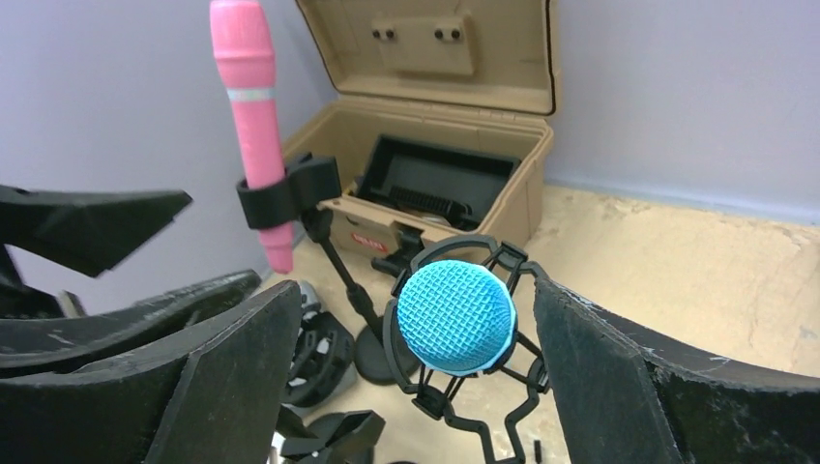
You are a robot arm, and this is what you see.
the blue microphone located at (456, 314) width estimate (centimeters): 5
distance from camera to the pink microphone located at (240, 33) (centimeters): 31
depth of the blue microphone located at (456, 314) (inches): 7
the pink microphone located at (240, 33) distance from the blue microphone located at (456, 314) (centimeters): 27
